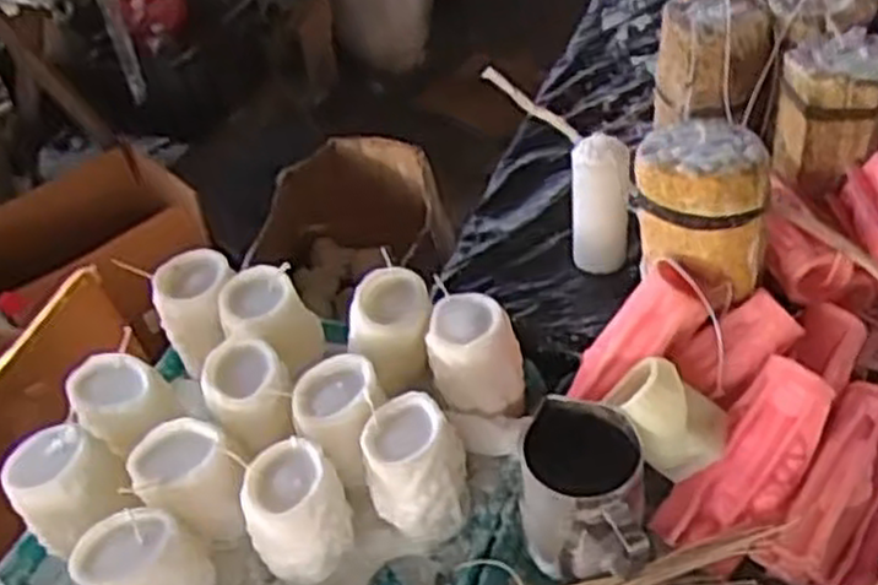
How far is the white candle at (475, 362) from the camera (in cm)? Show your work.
Endpoints: (477, 292), (477, 414)
Real size ≈ 9.5 cm
Size in pixels = 414 - 292 = 122 px
Focal length ≈ 940 px
Depth = focal length × real size / size in pixels = 940 × 9.5 / 122 = 73.2 cm
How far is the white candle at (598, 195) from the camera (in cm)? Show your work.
Endpoints: (600, 132), (600, 275)
Real size ≈ 12.2 cm
Size in pixels = 275 - 132 = 143 px
Depth = focal length × real size / size in pixels = 940 × 12.2 / 143 = 80.2 cm
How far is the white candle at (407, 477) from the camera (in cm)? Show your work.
Endpoints: (406, 392), (428, 545)
Real size ≈ 11.3 cm
Size in pixels = √((428 - 406)² + (545 - 392)²) = 155 px
Depth = focal length × real size / size in pixels = 940 × 11.3 / 155 = 68.5 cm
